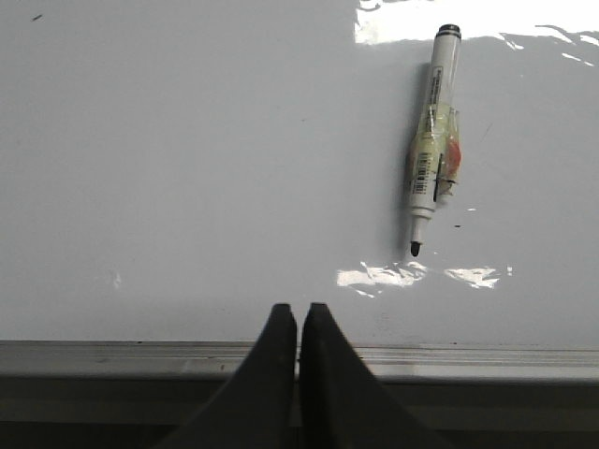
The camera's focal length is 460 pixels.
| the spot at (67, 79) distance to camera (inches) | 11.6 |
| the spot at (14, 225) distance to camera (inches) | 10.8 |
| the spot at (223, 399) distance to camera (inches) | 2.9 |
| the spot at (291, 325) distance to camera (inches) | 3.9 |
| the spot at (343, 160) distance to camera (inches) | 11.0 |
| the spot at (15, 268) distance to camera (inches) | 10.6 |
